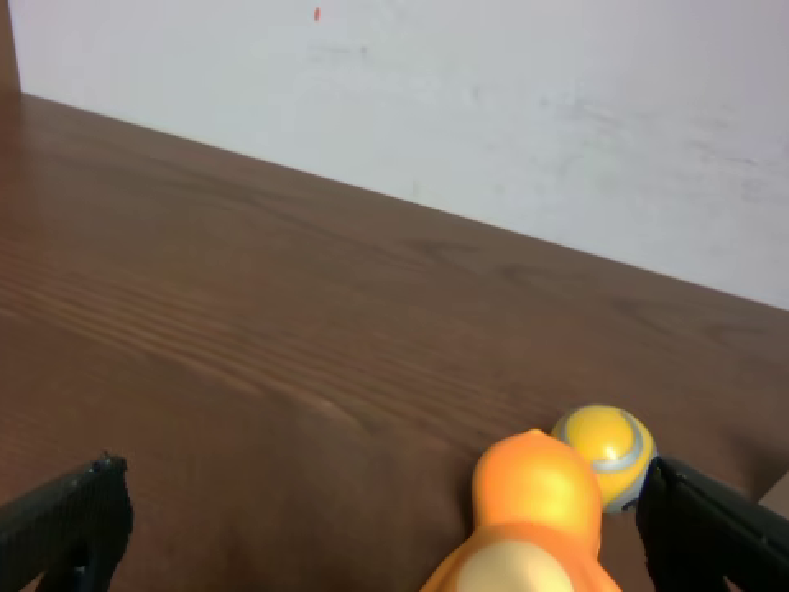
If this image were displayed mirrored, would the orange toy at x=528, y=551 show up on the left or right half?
Left.

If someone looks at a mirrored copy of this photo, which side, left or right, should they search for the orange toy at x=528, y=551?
Left.

